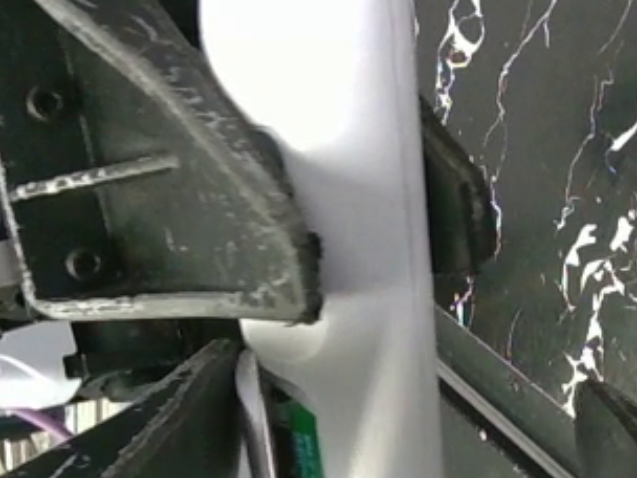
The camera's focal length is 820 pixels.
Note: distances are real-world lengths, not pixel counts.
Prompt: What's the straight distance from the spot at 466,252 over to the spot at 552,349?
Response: Roughly 261 mm.

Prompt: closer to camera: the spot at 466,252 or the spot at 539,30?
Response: The spot at 466,252.

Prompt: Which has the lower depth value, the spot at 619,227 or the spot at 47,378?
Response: The spot at 619,227.

